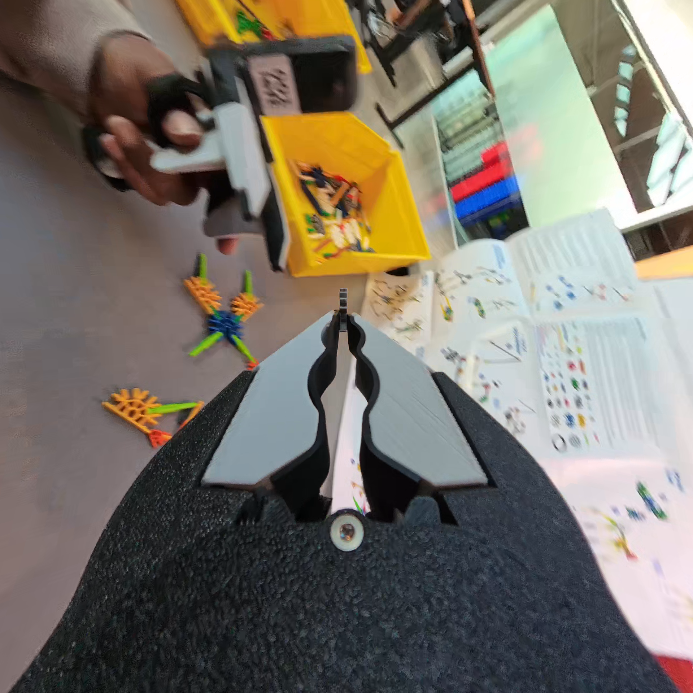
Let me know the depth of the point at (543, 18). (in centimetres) 418.9 centimetres, roughly.
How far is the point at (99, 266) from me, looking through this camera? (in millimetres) Estimated at 226 millimetres.
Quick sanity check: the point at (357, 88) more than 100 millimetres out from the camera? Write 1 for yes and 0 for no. 1
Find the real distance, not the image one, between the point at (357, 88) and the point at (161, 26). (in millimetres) About 277 millimetres.
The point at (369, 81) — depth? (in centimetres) 288.6 centimetres.
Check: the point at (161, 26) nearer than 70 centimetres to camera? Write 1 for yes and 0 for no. 1
